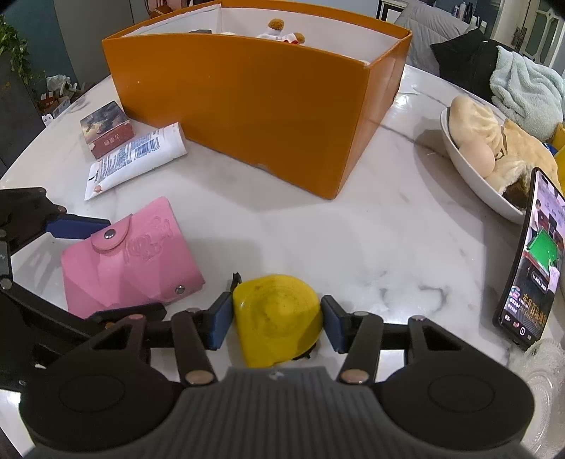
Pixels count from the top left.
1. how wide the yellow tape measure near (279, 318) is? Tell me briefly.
About 44 millimeters across.
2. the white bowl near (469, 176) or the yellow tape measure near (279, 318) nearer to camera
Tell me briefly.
The yellow tape measure is closer to the camera.
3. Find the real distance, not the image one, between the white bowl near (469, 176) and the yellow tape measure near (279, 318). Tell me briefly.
Best guess: 212 millimeters.
